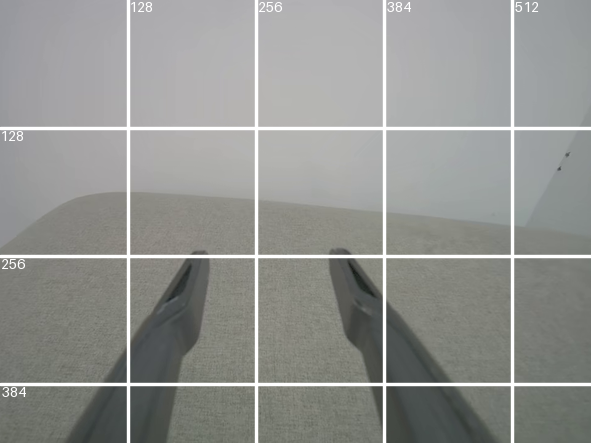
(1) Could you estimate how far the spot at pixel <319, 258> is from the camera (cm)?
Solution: 33.5 cm.
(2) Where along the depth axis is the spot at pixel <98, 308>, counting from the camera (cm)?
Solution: 25.1 cm.
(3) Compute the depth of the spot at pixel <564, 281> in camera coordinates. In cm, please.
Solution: 35.6 cm.
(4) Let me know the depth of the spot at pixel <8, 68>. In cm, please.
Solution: 44.1 cm.
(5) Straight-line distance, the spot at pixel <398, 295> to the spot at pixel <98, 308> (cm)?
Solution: 27.8 cm.
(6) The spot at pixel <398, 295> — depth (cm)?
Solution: 30.3 cm.
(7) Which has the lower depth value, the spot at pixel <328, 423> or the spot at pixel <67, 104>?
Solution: The spot at pixel <328, 423>.
